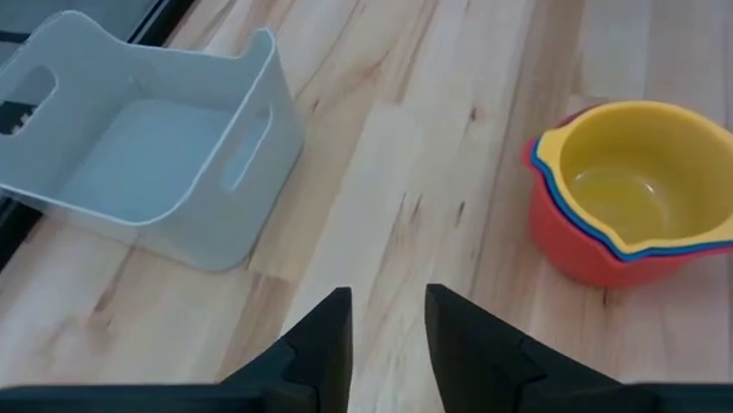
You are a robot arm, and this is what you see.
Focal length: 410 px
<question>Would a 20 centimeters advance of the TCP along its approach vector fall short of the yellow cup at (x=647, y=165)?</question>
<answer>no</answer>
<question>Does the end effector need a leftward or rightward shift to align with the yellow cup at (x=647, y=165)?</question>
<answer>right</answer>
